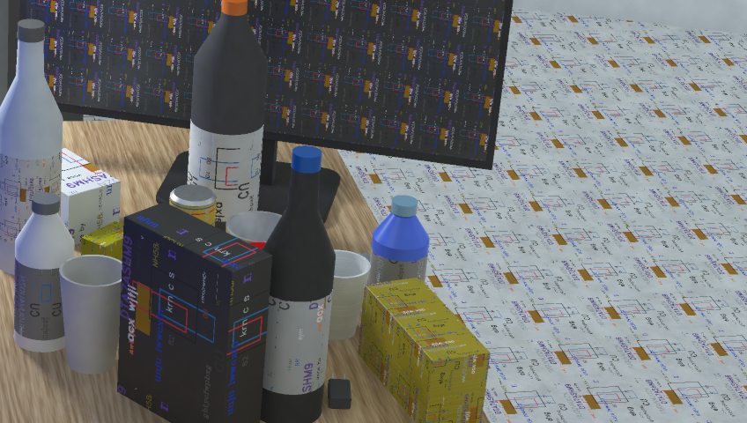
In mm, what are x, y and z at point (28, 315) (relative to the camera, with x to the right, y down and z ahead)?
(-375, 113, 2242)

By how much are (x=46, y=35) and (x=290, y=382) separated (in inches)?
27.64

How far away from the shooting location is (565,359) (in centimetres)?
403.3

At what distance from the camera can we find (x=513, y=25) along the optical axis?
570.0 cm

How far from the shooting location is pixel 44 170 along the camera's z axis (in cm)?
236.3

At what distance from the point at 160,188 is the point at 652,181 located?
7.840 feet

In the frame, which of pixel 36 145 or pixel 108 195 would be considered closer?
pixel 36 145

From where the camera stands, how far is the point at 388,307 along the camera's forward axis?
7.333 ft

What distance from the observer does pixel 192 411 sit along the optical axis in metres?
2.123

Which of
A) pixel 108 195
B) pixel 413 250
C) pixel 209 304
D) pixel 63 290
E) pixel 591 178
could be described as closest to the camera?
pixel 209 304

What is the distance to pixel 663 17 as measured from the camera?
5808 mm

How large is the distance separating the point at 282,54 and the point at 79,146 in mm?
345

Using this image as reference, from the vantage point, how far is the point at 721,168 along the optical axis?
4.940 metres

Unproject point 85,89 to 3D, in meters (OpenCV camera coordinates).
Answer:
(-0.370, -0.156, 2.640)

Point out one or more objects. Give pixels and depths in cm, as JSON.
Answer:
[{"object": "cup", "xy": [91, 311], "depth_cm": 218.5}]

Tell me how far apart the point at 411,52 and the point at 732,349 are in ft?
5.827

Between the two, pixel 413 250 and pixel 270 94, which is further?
pixel 270 94

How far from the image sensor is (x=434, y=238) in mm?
4465
